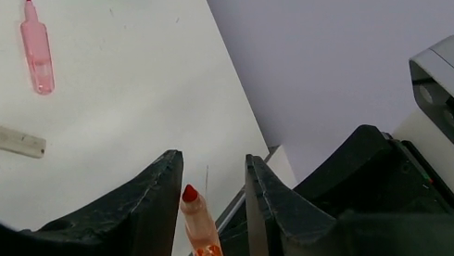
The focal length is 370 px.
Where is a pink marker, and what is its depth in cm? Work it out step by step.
Position in the image: (33, 31)
Opposite edges: (25, 48), (49, 43)
Apparent span = √((49 − 25)² + (48 − 43)²) = 25 px
True span ≈ 2.6 cm
Depth = focal length × true span ÷ apparent span = 370 × 2.6 ÷ 25 = 38.5 cm
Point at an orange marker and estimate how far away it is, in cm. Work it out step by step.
Position in the image: (200, 225)
Opposite edges: (191, 242), (217, 234)
Apparent span = √((217 − 191)² + (242 − 234)²) = 27 px
True span ≈ 1.2 cm
Depth = focal length × true span ÷ apparent span = 370 × 1.2 ÷ 27 = 16.4 cm
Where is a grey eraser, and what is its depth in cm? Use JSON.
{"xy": [5, 139], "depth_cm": 36.0}
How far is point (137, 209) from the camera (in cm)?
8.7
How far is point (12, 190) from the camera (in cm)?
36.4
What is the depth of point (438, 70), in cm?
16.1
